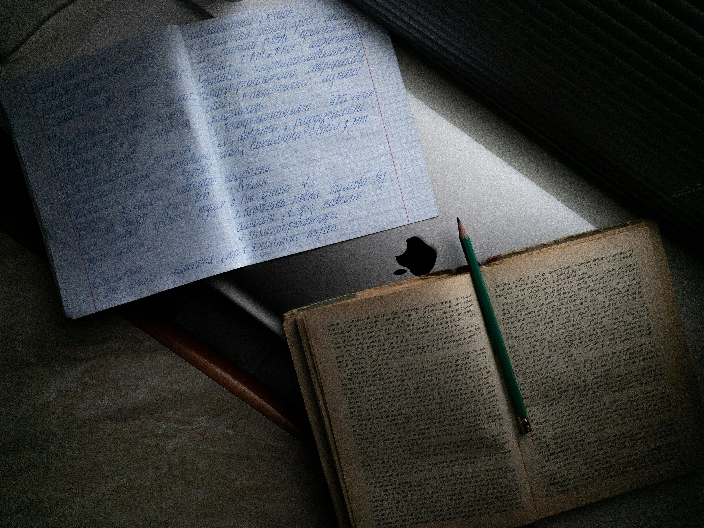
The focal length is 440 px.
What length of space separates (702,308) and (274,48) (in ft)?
1.73

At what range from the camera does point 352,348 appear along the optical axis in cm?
44

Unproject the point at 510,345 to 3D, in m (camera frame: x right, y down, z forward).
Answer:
(0.16, 0.08, 0.44)

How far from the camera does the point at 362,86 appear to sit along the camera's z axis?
0.47 meters

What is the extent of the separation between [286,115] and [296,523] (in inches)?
17.1

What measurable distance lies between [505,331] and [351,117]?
0.27m

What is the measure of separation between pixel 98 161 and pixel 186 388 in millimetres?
261

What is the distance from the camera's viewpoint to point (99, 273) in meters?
0.47

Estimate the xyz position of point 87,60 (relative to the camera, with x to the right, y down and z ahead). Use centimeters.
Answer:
(-28, -22, 46)

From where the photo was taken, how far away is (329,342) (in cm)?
44

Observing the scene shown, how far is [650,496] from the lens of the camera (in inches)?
17.7

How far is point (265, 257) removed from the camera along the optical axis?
46 centimetres

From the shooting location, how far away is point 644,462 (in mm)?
444

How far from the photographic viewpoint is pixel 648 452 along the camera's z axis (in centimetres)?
44

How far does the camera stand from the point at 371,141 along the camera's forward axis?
0.47 metres

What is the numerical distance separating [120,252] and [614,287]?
514mm

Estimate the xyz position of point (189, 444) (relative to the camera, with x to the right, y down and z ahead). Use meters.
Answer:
(-0.18, 0.20, 0.47)

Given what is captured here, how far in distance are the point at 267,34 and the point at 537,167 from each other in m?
0.32
